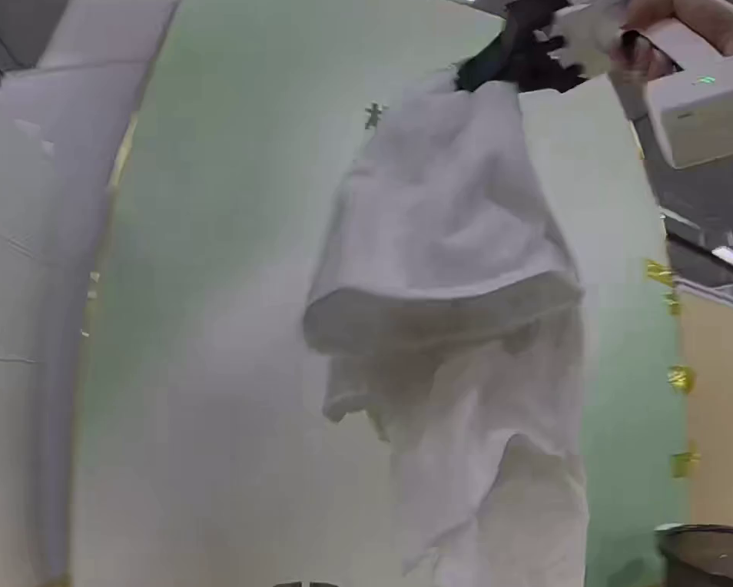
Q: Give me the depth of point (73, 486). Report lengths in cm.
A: 44.5
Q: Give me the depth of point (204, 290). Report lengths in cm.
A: 63.1
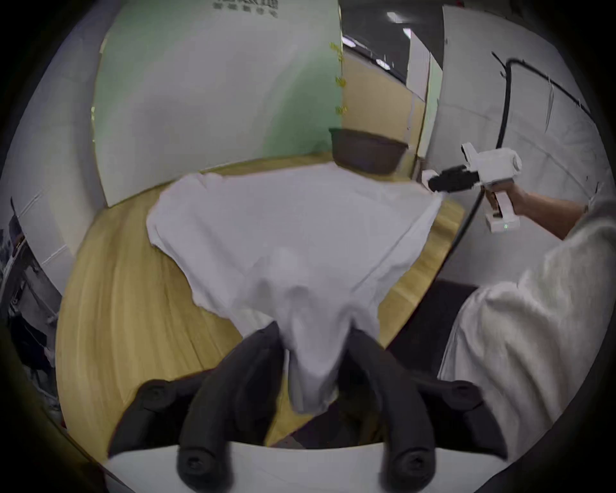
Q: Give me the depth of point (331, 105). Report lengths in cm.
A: 84.0
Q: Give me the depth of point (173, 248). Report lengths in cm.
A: 23.7
